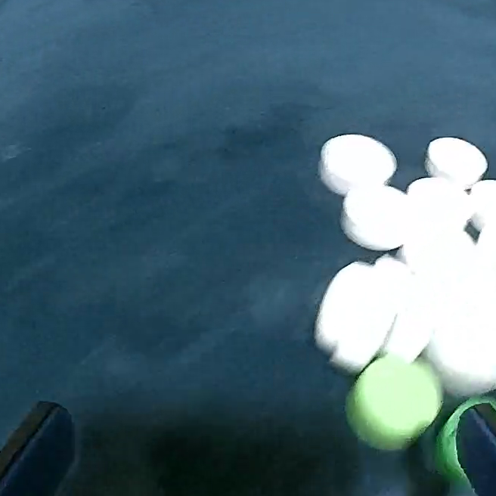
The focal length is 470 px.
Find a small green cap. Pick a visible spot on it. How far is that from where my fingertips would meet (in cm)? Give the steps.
Where the fingertips would meet: pixel (270, 396), depth ≈ 13.1 cm
Small green cap: pixel (396, 398), depth ≈ 14.1 cm
Ahead = object depth − fingertip depth = 14.1 − 13.1 = 1.0 cm
Right of the fingertips ≈ 4.0 cm
Down from the fingertips ≈ 0.4 cm
Total distance = √(ahead² + right² + down²) = √(1.0² + 4.0² + 0.4²) = 4.1 cm
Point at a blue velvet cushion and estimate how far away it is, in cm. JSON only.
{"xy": [69, 196], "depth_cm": 19.5}
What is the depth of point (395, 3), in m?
0.300
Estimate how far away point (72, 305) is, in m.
0.166
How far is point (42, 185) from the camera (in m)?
0.198
